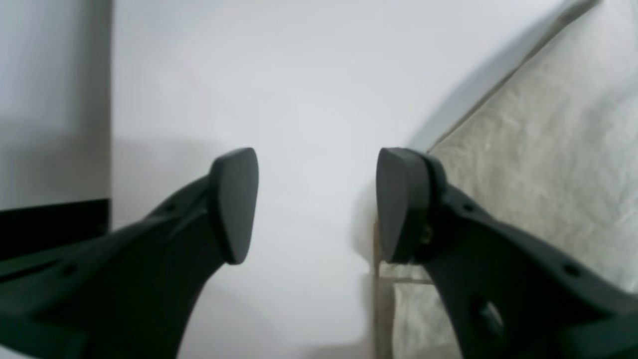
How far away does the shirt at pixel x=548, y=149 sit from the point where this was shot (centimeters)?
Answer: Close to 18.0 centimeters.
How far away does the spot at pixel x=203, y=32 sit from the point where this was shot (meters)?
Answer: 0.240 meters.
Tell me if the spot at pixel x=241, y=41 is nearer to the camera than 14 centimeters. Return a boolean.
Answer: false
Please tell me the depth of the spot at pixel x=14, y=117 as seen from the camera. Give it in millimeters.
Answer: It's about 313 millimeters away.
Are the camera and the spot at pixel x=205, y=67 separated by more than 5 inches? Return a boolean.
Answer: true
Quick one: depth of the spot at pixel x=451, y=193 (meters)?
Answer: The spot at pixel x=451, y=193 sits about 0.082 meters away.
